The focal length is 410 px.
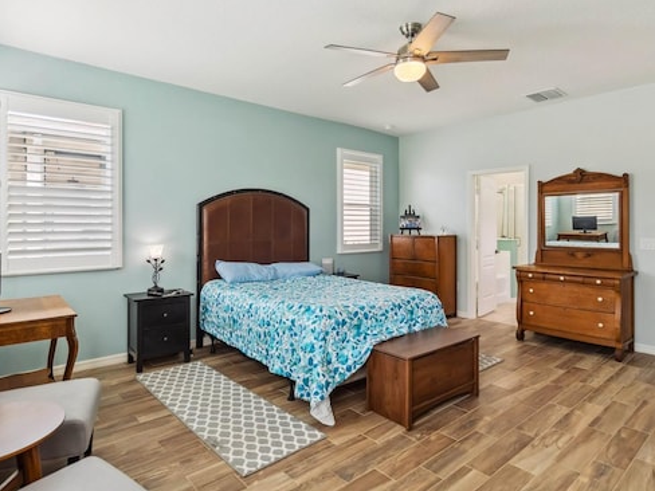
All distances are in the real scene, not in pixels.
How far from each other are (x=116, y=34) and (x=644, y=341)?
20.0 feet

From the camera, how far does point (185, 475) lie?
234 centimetres

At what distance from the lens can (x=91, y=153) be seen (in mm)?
3952

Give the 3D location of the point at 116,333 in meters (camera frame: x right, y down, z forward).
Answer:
(-2.15, 0.89, 4.13)

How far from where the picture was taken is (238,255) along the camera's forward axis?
4.95m

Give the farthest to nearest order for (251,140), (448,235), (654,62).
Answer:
(448,235) → (251,140) → (654,62)

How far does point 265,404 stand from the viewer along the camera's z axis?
10.6 ft

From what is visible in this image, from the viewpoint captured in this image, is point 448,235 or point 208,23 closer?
point 208,23

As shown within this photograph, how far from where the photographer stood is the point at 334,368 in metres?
3.03

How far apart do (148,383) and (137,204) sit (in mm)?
1805

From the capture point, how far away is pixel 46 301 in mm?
3334

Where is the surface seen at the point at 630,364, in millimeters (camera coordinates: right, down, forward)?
(3088, 1212, 4244)

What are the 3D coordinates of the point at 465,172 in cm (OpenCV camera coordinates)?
(206, -110, 617)

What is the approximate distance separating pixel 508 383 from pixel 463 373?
686 mm

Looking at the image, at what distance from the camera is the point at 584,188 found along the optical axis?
497cm

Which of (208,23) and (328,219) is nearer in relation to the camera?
(208,23)

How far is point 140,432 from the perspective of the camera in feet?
9.21

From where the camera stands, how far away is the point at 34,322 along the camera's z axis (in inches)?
107

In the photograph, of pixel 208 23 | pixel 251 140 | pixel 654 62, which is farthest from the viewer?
pixel 251 140

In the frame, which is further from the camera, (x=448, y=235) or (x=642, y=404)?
(x=448, y=235)

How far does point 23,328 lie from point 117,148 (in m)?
2.06

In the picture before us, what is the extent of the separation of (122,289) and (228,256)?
1192 mm

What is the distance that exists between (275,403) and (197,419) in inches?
23.8
